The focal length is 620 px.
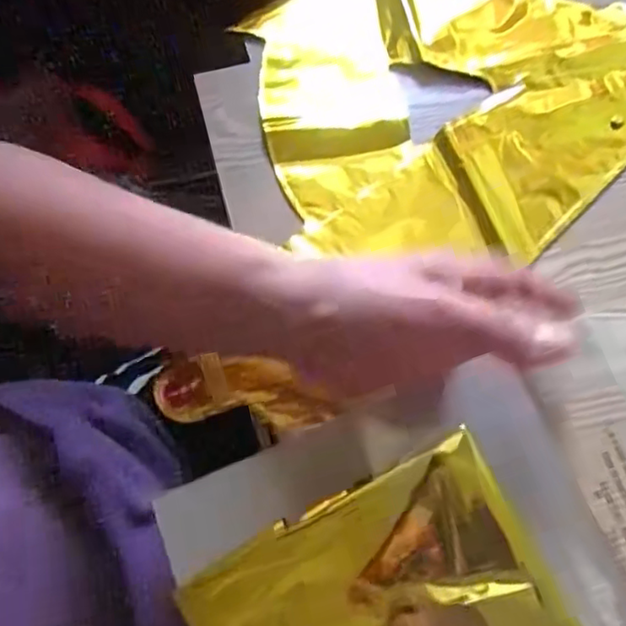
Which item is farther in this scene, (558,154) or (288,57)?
(288,57)

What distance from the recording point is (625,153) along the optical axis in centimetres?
39.6

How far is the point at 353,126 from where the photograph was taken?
1.324ft

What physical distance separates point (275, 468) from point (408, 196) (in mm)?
195

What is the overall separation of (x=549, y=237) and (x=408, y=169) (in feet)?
0.318

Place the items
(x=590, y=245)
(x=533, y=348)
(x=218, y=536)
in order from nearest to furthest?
(x=533, y=348) → (x=218, y=536) → (x=590, y=245)

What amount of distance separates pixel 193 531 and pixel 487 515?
122 mm

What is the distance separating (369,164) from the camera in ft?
1.292

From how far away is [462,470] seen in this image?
0.251 m

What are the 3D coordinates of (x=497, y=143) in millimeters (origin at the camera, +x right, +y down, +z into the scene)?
(121, -112, 398)

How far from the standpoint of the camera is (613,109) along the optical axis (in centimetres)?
40.9

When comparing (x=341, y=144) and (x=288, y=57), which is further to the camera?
(x=288, y=57)

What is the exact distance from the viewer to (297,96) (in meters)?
0.409

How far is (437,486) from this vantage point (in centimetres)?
25.3

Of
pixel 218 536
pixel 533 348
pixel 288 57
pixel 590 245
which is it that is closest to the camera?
pixel 533 348

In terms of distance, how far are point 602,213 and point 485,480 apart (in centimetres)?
21.2

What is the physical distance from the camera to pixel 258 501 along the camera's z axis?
27.8 cm

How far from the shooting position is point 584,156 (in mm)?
396

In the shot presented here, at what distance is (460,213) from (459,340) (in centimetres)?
16.4

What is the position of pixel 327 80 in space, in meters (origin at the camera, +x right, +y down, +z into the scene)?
(0.010, -0.163, 0.417)

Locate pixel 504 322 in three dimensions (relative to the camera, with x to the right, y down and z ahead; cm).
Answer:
(7.4, 0.3, 24.2)

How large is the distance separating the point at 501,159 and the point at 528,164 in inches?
0.69
